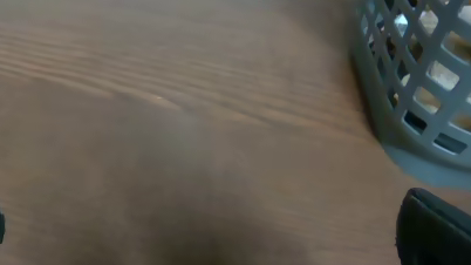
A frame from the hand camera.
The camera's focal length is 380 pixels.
* **finger alignment to the basket at (459, 33) (millimetres; positive means right and down):** +161, -1
* **forward distance from fingertips along the approach axis to the basket at (459, 33) (millimetres):** 137
